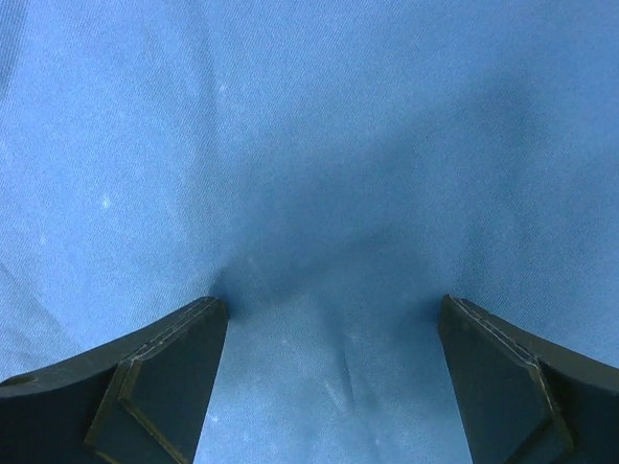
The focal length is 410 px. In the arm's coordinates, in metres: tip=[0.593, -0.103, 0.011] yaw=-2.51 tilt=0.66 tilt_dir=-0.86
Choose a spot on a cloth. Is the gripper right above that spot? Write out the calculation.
Cloth: at (328, 166)
Where the gripper would land: (322, 305)
Gap right in the picture ≈ 0.002 m
Gap up in the picture ≈ 0.050 m
Picture right, in the arm's axes = (cos(yaw), sin(yaw)) = (cos(-2.51), sin(-2.51)) = (-0.807, -0.590)
Picture up, in the arm's axes = (-sin(yaw), cos(yaw)) = (0.590, -0.807)
Move = gap right · picture right + gap up · picture up = 0.002 · (-0.807, -0.590) + 0.050 · (0.590, -0.807) = (0.028, -0.042) m
Target = tip + move = (0.593, -0.103) + (0.028, -0.042) = (0.621, -0.145) m
Length of the move = √(0.028² + (-0.042)²) = 0.050 m
Lined up (within 0.02 m)? 0.050 ≥ 0.02, so no
